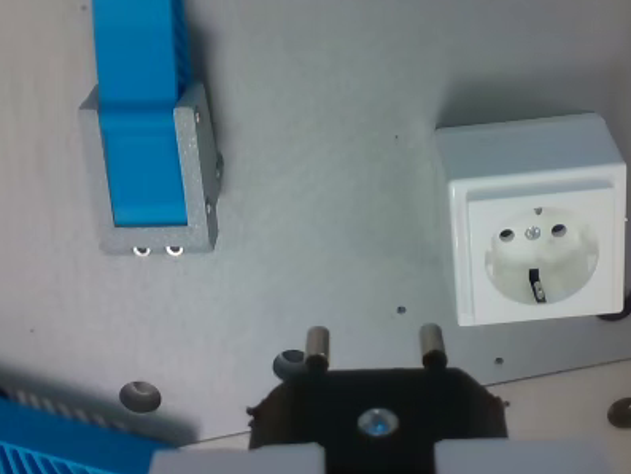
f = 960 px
[INFO] distance from camera to the spot at (255, 285): 40.5 centimeters
[INFO] depth to the black plug at (377, 422): 11.5 centimeters
[INFO] the white socket at (538, 239) observed depth: 35.3 centimeters
[INFO] camera-to-grey bracket at (196, 170) distance: 33.5 centimeters
[INFO] extra depth of the spot at (619, 439) over the spot at (517, 140): 9.3 centimeters
[INFO] the spot at (277, 366)/the grey metal plate at (321, 137) farther from lens: the spot at (277, 366)
[INFO] the spot at (51, 172) range from camera: 38.0 centimeters
